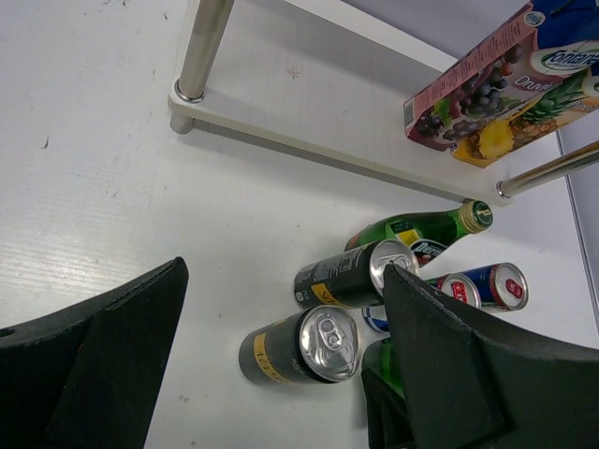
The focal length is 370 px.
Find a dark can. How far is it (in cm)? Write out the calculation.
Position in the image: (311, 346)
Opposite edges: (298, 313), (300, 383)
Span in pixels = √((300 - 298)² + (383 - 313)²) = 70 px
Actual span ≈ 5.3 cm
Distance = focal length × actual span / span in pixels = 370 × 5.3 / 70 = 28.0 cm
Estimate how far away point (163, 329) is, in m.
0.125
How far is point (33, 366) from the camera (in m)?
0.064
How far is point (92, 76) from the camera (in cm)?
39.6
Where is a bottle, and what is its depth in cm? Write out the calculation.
Position in the image: (429, 233)
Opposite edges: (415, 213), (425, 264)
Span in pixels = √((425 - 415)² + (264 - 213)²) = 52 px
Actual span ≈ 5.4 cm
Distance = focal length × actual span / span in pixels = 370 × 5.4 / 52 = 38.4 cm
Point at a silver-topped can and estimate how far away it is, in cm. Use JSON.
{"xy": [459, 285], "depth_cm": 35.6}
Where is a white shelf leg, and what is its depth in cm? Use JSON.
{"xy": [212, 13], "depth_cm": 27.2}
